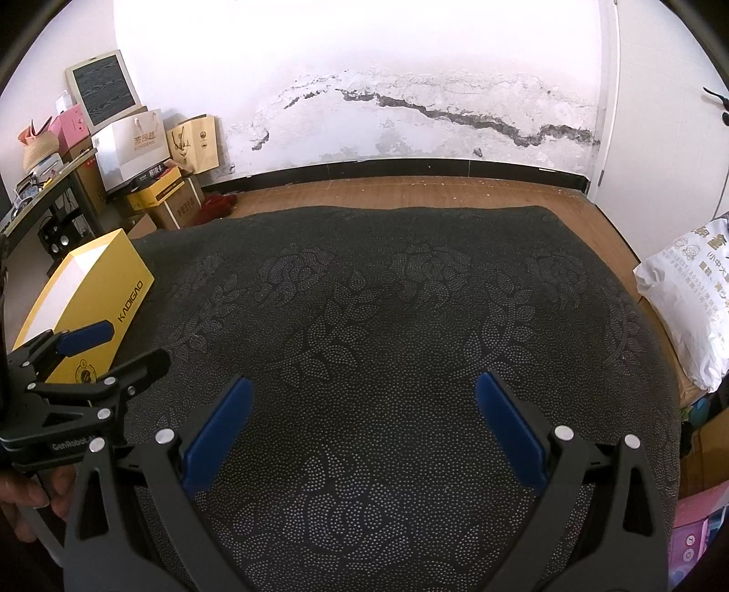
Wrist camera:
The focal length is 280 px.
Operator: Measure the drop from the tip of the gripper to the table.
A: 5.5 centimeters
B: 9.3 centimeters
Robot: B: 9.3 centimeters
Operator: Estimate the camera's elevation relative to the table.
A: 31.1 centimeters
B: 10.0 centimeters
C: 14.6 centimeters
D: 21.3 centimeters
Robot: D: 21.3 centimeters
